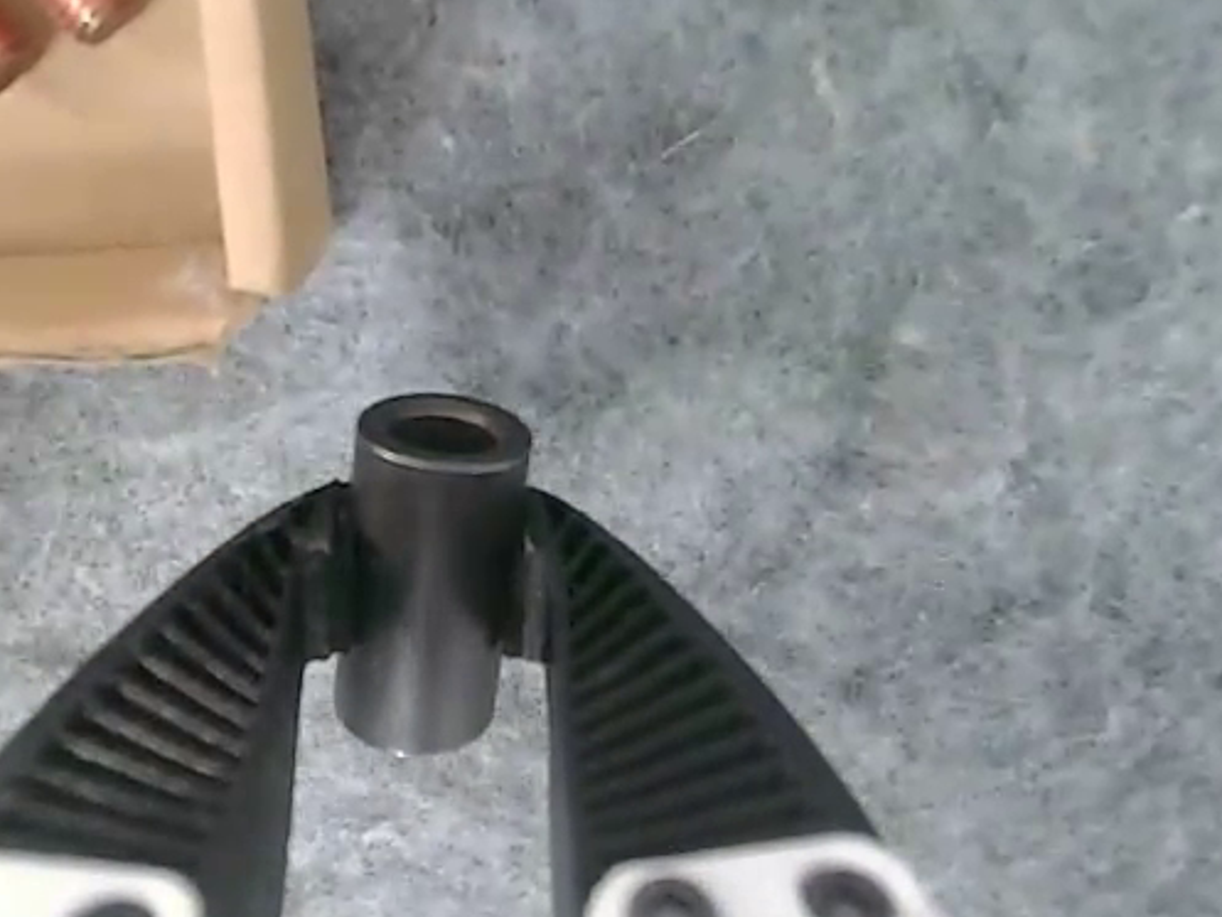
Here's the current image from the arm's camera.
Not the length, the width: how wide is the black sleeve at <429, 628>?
1.8 cm
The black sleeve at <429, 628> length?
4.0 cm
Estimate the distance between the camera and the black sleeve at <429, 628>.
11.8 cm
